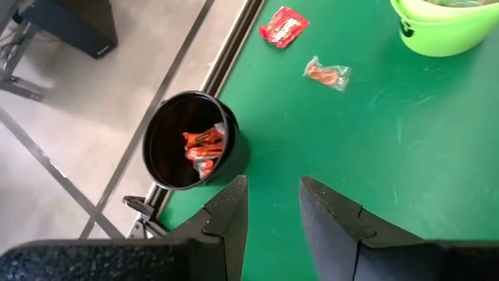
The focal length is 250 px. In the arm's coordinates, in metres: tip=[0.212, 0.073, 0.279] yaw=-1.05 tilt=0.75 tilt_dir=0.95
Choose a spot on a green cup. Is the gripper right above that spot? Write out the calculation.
Green cup: pixel (446, 38)
Where the gripper would land: (332, 215)
Error right in the picture ≈ 0.164 m
Error up in the picture ≈ 0.205 m
Picture right, in the arm's axes = (cos(yaw), sin(yaw)) = (cos(-1.05), sin(-1.05)) = (0.498, -0.867)
Picture up, in the arm's axes = (-sin(yaw), cos(yaw)) = (0.867, 0.498)
Move = error right × picture right + error up × picture up = 0.164 × (0.498, -0.867) + 0.205 × (0.867, 0.498) = (0.259, -0.040) m
Goal = tip + move = (0.212, 0.073) + (0.259, -0.040) = (0.471, 0.033) m
Length of the move = √(0.259² + (-0.040)²) = 0.262 m
Lined up (within 0.02 m)? 0.262 ≥ 0.02, so no
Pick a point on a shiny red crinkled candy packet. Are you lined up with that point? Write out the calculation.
Shiny red crinkled candy packet: pixel (288, 23)
Where the gripper would land: (332, 215)
Error right in the picture ≈ -0.041 m
Error up in the picture ≈ 0.341 m
Picture right, in the arm's axes = (cos(yaw), sin(yaw)) = (cos(-1.05), sin(-1.05)) = (0.498, -0.867)
Picture up, in the arm's axes = (-sin(yaw), cos(yaw)) = (0.867, 0.498)
Move = error right × picture right + error up × picture up = -0.041 × (0.498, -0.867) + 0.341 × (0.867, 0.498) = (0.275, 0.205) m
Goal = tip + move = (0.212, 0.073) + (0.275, 0.205) = (0.487, 0.278) m
Length of the move = √(0.275² + 0.205²) = 0.343 m
Lined up (within 0.02 m)? 0.343 ≥ 0.02, so no
